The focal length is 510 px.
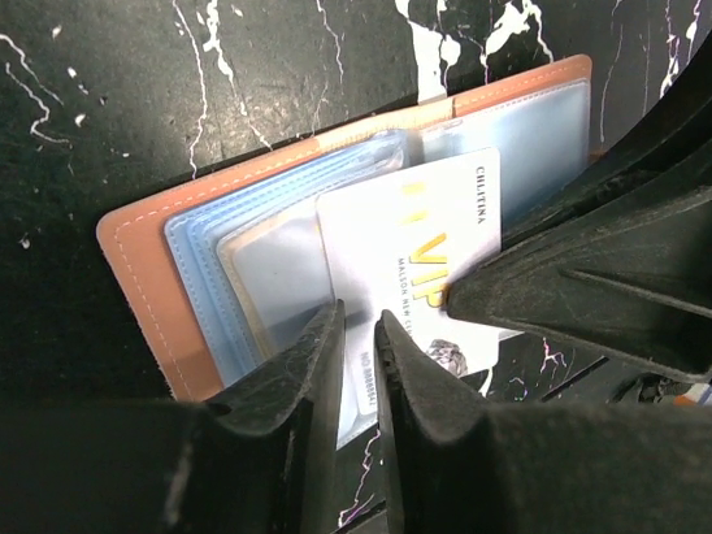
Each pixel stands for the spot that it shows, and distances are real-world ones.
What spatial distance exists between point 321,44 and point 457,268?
0.248ft

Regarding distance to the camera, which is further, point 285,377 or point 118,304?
point 118,304

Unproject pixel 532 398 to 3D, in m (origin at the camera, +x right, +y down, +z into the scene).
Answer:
(0.093, 0.069, 0.269)

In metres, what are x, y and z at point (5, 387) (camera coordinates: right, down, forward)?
(-0.082, 0.028, 0.120)

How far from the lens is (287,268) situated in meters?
0.14

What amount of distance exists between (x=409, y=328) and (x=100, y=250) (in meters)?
0.09

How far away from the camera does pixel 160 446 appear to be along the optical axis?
3.4cm

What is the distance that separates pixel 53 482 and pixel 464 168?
129 mm

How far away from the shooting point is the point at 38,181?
0.11m

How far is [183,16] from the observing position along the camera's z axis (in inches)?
4.21

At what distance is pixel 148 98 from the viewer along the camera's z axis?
110mm

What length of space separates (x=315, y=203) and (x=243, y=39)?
0.04 meters

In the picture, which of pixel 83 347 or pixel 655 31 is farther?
pixel 655 31

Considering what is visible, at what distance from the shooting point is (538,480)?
0.03 meters

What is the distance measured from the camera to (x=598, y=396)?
32.2 cm

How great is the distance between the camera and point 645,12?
18.8 centimetres

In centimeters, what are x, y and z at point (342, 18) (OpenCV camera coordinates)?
(-0.3, -6.2, 12.6)

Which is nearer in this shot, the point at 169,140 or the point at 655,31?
the point at 169,140

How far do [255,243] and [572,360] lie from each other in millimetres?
213

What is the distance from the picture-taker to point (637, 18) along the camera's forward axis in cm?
18.7

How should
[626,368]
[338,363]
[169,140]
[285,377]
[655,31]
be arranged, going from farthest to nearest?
[626,368]
[655,31]
[338,363]
[169,140]
[285,377]

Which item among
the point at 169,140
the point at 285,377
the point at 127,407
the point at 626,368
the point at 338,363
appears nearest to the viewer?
the point at 127,407

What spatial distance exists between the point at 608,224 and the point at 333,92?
8.2 cm
